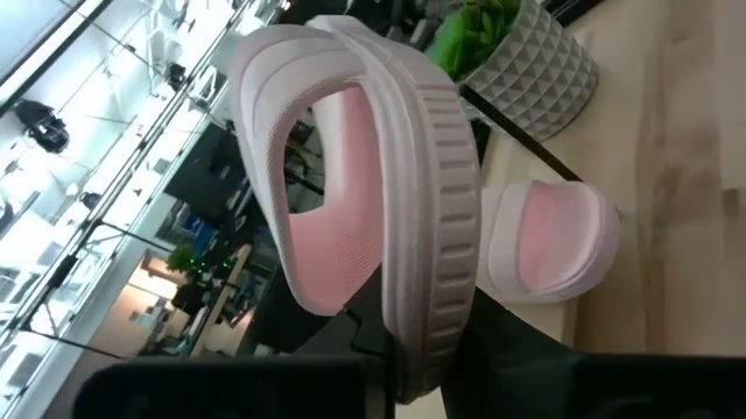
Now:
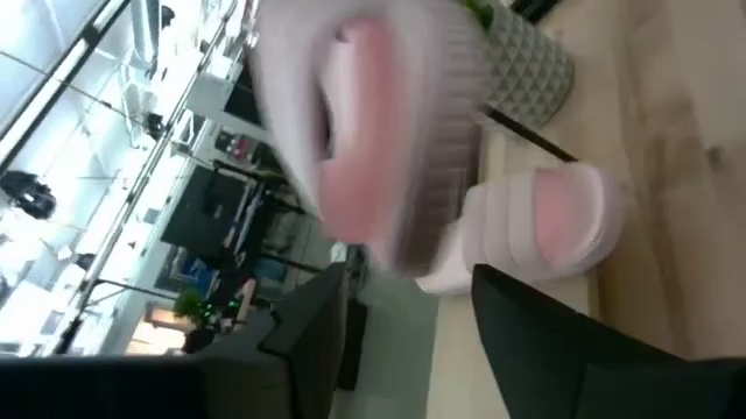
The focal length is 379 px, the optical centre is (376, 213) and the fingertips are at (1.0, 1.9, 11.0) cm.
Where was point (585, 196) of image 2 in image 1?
[580, 221]
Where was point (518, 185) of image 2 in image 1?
[510, 198]
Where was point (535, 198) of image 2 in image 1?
[525, 215]
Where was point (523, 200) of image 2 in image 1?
[512, 215]
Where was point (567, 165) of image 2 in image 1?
[568, 184]
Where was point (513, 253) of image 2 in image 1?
[491, 271]
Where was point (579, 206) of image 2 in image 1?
[571, 232]
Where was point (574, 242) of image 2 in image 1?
[557, 270]
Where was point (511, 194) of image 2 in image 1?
[501, 207]
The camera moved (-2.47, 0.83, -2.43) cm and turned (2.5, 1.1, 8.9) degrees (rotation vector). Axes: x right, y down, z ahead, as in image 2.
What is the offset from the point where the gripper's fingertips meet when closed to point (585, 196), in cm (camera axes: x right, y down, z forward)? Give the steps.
In image 1: (580, 221)
Lens distortion: small, but there's too little parallax to triangulate reliably
Depth by eye ≈ 28.6 cm
Right of the camera = (x - centre x) × depth / focal length = (585 - 376) × 28.6 / 379 = 15.8 cm
Down from the camera = (y - centre y) × depth / focal length = (196 - 213) × 28.6 / 379 = -1.3 cm
Offset = (right, down, depth) - fingertips = (15.8, -1.3, 28.6) - (1.0, 1.9, 11.0) = (14.8, -3.2, 17.6) cm
Between the fingers? no
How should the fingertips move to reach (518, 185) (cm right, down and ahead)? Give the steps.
In image 1: (510, 198)
Lens distortion: small
Corrected for the turn = (510, 198) rotated by (-2.5, -1.1, -8.9) degrees = (499, 195)
Parallax in x = 499 - 518 = -19 px
Pixels from centre = 499 - 376 = 123 px
Depth = (focal length × move right - pixels from centre × move ahead) / parallax = (379 × (-2.47) - 123 × (-2.43)) / (-19) = (-936.13 - (-298.89)) / (-19) = -637.24 / (-19) = 33.5 cm
Right of the camera = (x - centre x) × depth / focal length = (518 - 376) × 33.5 / 379 = 12.6 cm
Down from the camera = (y - centre y) × depth / focal length = (185 - 213) × 33.5 / 379 = -2.5 cm
Offset = (right, down, depth) - fingertips = (12.6, -2.5, 33.5) - (1.0, 1.9, 11.0) = (11.6, -4.4, 22.5) cm
Between the fingers? no
